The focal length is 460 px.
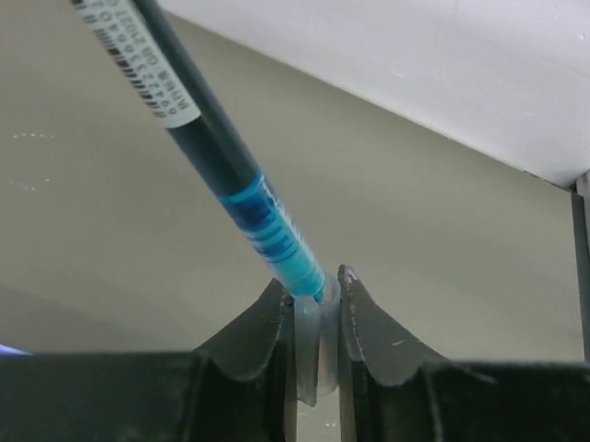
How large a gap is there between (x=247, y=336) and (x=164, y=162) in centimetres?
33.9

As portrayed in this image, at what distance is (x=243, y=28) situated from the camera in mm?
557

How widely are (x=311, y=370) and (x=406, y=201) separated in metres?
0.361

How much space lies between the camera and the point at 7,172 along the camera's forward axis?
0.358 metres

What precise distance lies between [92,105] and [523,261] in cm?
45.0

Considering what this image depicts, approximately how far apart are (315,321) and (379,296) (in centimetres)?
29.3

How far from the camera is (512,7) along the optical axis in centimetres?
45.3

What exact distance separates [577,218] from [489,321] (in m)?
0.233

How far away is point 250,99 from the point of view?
46.8cm

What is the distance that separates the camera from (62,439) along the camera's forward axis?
0.104ft

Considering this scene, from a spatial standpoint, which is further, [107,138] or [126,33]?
[107,138]

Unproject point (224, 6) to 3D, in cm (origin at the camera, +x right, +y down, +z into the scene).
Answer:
(-8.4, -25.6, 54.1)

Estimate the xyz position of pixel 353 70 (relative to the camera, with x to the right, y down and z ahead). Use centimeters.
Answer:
(7.3, -18.8, 56.2)

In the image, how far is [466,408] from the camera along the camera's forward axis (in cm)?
3.1

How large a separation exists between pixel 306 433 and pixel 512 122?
0.452 metres

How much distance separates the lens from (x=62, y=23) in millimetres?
445

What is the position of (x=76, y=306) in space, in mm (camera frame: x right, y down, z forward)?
(-153, 60, 325)

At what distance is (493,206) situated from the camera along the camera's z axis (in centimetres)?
49.5

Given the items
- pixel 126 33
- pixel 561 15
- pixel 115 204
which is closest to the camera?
pixel 126 33

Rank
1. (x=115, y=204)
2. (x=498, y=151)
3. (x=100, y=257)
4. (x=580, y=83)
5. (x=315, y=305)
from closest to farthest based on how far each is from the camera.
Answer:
(x=315, y=305)
(x=100, y=257)
(x=115, y=204)
(x=580, y=83)
(x=498, y=151)

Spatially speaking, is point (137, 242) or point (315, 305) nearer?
point (315, 305)

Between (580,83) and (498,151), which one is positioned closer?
(580,83)

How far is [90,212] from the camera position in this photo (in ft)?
1.186
